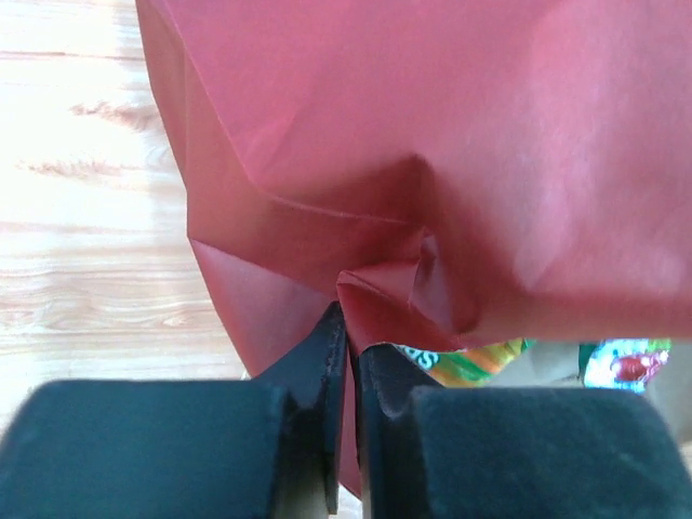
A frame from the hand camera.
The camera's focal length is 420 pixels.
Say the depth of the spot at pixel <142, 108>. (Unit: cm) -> ~25.2 cm
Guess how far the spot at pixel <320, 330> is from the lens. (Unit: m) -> ~0.116 m
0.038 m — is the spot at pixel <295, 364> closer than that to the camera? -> Nope
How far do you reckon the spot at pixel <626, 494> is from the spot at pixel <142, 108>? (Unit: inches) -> ~11.3 in
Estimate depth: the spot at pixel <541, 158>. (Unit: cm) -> ~9.1 cm
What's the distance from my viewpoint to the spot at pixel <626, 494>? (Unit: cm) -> ~3.0 cm
